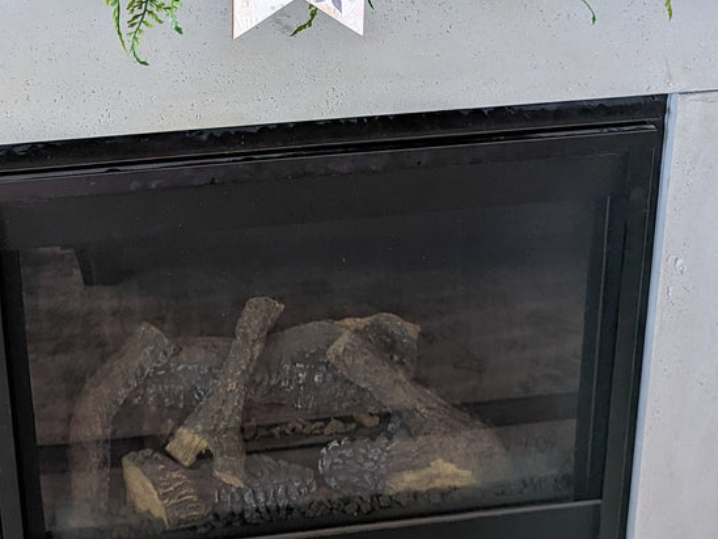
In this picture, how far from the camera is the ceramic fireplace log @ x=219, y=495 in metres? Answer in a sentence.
Along the camera's viewing axis, the ceramic fireplace log @ x=219, y=495 is 1.83 metres out.
